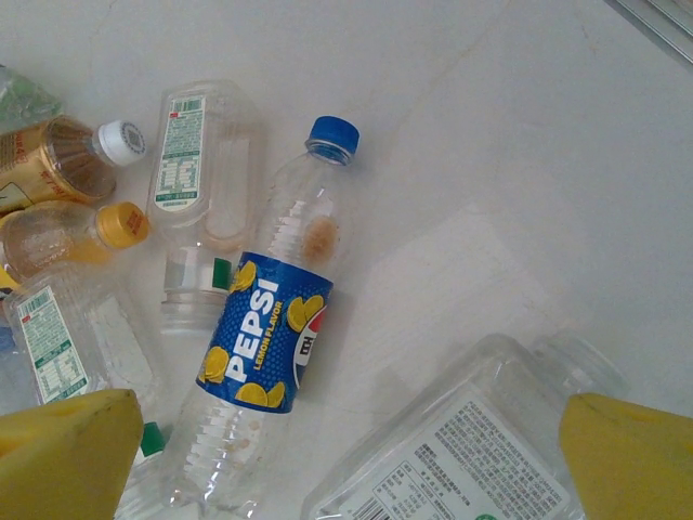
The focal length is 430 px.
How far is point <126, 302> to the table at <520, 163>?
Straight line: 11.2 in.
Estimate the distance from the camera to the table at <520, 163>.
It's 10.4 in away.
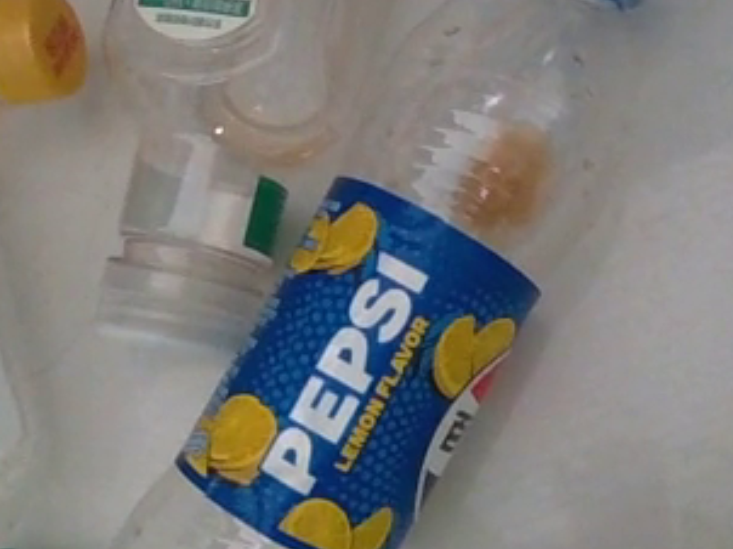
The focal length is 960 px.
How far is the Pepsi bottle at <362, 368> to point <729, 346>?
Straight line: 4.0 in.
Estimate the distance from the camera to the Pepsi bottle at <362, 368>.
It's 7.9 in away.
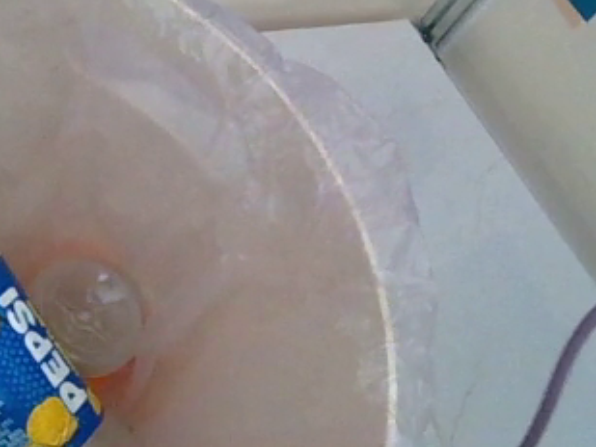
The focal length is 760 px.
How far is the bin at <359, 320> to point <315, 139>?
Straight line: 2.5 in.
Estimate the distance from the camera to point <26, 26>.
It's 11.1 in away.
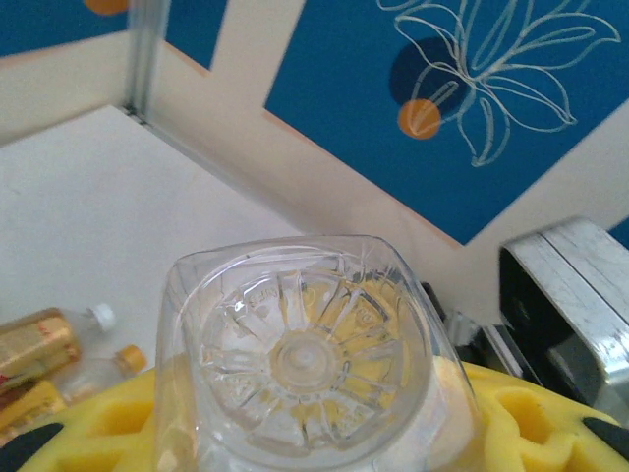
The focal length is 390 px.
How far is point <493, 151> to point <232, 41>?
Straight line: 17.1 in.
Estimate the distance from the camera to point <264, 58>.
It's 23.8 in away.
